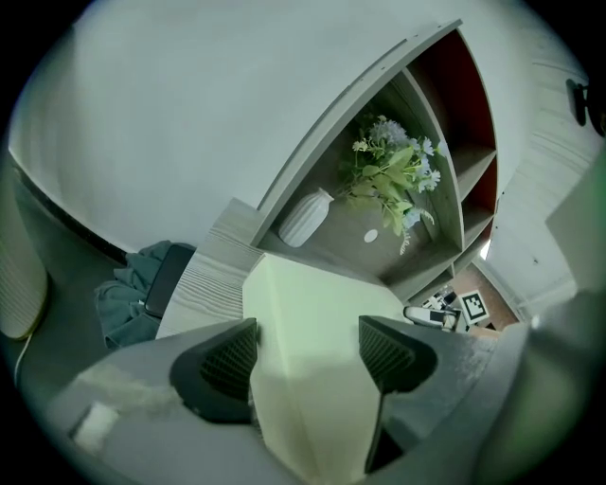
The depth at the white vase @ 306,219 is 26.3 cm.
The distance separating the white vase @ 306,219 and point 208,289 is roughly 19.3 cm.
The image puts point 208,289 at a depth of 12.8 cm.
The z-distance from the camera to point 206,283 is 13.1 cm.
From the lens, point 325,141 is about 14.5 cm away.
Looking at point 249,132 and point 397,259, the camera sits closer to point 249,132.
